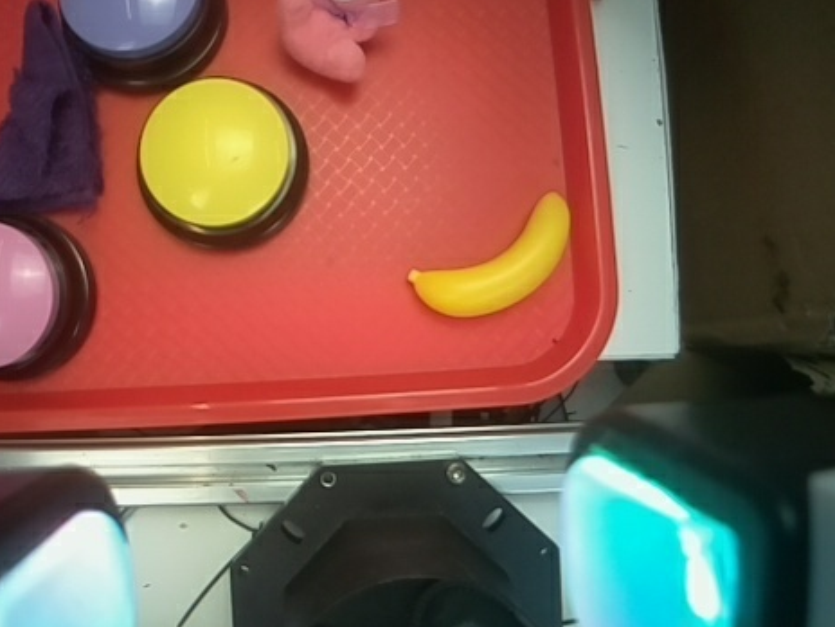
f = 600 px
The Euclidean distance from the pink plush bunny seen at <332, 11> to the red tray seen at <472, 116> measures 9.2 cm.
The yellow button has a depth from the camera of 27.9 cm.
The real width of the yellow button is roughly 7.4 cm.
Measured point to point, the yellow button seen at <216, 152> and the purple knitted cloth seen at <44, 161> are 9.4 cm apart.
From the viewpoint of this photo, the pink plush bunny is 29.2 cm away.
